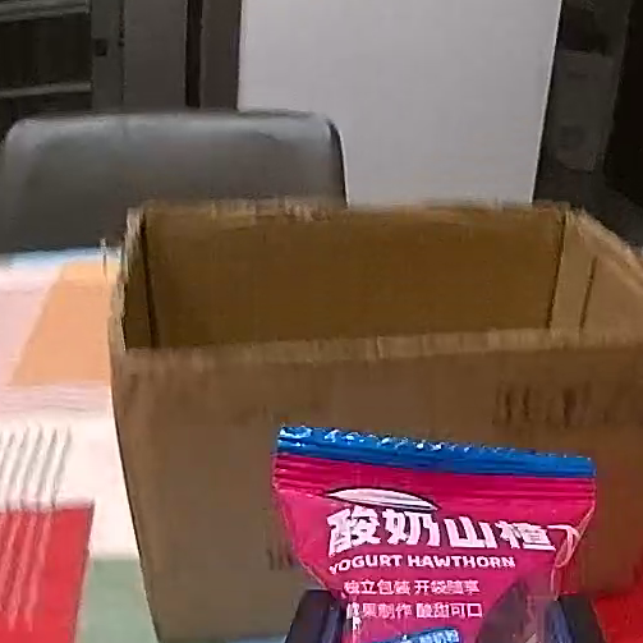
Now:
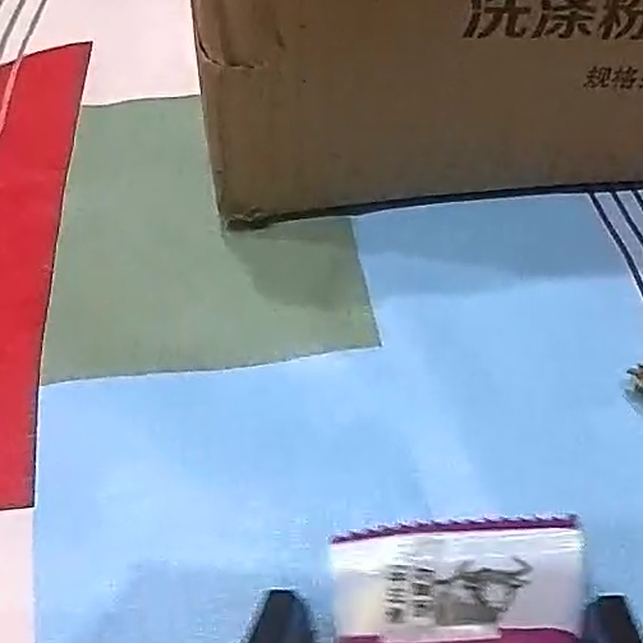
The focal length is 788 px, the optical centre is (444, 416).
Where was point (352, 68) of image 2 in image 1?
[215, 583]
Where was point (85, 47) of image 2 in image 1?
[91, 506]
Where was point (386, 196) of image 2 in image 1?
[245, 636]
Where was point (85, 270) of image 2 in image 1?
out of view
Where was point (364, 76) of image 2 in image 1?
[222, 586]
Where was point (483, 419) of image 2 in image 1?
out of view
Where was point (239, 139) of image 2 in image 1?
[164, 611]
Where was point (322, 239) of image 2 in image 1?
out of view
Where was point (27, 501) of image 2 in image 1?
out of view
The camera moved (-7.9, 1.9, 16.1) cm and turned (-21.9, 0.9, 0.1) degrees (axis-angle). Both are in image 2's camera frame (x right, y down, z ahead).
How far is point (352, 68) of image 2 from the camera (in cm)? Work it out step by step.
Same point in image 1: (215, 583)
Lens distortion: too large to triangulate
Depth ≈ 14.4 cm
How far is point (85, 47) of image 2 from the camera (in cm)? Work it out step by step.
Same point in image 1: (91, 506)
Lens distortion: too large to triangulate
Depth ≈ 21.9 cm
